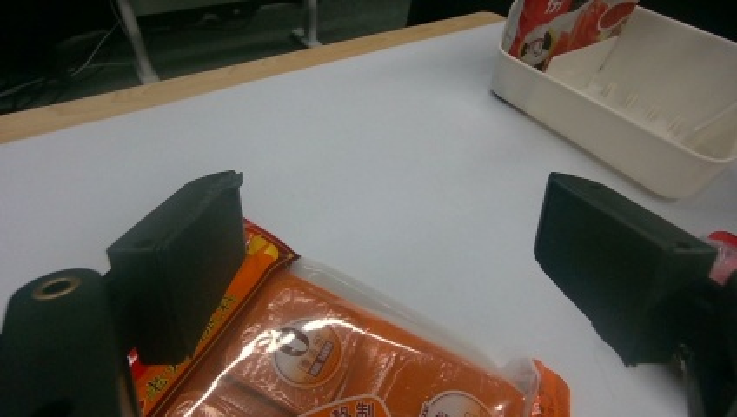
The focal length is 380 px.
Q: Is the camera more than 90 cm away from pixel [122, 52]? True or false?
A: True.
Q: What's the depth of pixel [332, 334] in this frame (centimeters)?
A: Looks like 19.6 cm.
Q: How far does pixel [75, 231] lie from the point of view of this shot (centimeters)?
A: Somewhere near 24.2 cm.
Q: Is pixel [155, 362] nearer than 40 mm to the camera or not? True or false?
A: False.
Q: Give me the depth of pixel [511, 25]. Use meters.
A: Roughly 0.366 m.
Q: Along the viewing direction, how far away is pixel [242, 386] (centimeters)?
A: I'd say 17.4 cm.
